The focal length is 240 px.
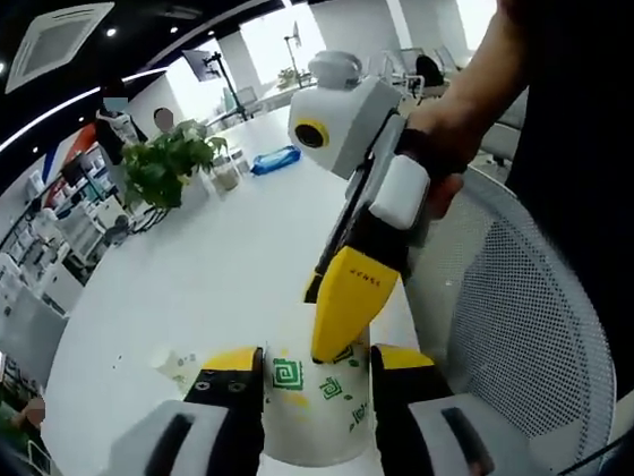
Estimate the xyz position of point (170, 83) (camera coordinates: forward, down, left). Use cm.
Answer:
(416.4, -380.6, 361.3)

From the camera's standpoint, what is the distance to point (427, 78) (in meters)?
1.97

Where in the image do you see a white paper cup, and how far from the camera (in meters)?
[309,411], 0.085 meters

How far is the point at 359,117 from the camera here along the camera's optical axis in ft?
0.45

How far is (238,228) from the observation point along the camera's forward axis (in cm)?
57.2

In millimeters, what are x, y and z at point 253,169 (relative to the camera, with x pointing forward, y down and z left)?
(769, -232, 216)

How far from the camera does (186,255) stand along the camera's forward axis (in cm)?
56.1

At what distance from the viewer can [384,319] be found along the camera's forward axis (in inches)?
11.94

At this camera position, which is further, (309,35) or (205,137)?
(309,35)

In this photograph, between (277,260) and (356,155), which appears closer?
(356,155)

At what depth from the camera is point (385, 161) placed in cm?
11.0

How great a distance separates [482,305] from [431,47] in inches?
199.95

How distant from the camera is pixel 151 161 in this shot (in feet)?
1.91

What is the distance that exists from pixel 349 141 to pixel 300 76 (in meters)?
3.07

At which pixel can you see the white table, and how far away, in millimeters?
[208, 270], 487 millimeters

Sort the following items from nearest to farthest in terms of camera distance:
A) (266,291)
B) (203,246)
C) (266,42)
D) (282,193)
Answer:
(266,291) → (203,246) → (282,193) → (266,42)

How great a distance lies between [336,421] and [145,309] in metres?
0.57

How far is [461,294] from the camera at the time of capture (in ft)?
0.86

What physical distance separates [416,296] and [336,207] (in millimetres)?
258
